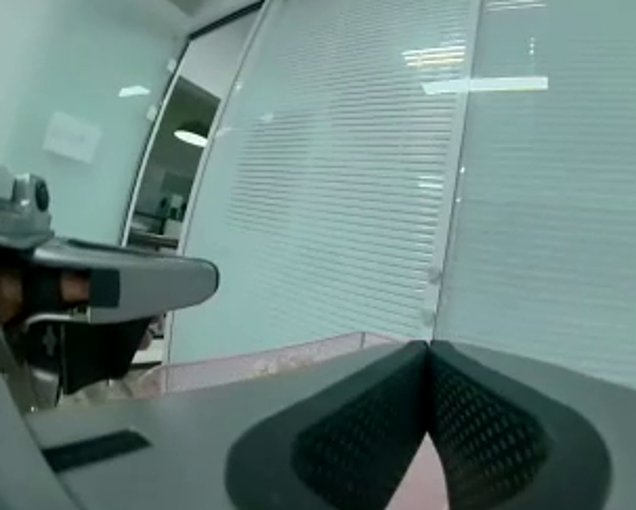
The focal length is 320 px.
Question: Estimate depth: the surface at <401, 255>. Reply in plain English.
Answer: 749 millimeters or so.

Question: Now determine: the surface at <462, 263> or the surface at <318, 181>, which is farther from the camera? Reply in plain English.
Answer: Farther: the surface at <318, 181>

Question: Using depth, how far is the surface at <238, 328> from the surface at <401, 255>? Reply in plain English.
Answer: approx 633 millimeters

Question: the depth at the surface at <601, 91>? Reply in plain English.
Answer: Somewhere near 436 millimeters.

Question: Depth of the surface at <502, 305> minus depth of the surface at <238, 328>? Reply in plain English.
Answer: Close to -532 millimeters.

